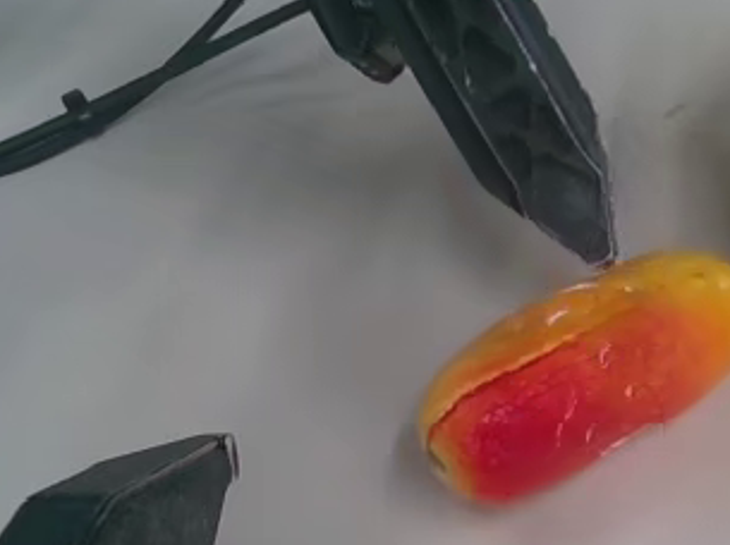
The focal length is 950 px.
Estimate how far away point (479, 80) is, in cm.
21.8
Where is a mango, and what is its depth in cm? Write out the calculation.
Location: (609, 359)
Opposite edges: (548, 299), (627, 438)
Size in pixels = sqrt((627 - 548)^2 + (438 - 299)^2) = 160 px
Physical size ≈ 4.1 cm
Distance from the camera = focal length * physical size / size in pixels = 950 * 4.1 / 160 = 24.3 cm
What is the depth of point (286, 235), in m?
0.316
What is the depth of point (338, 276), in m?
0.304
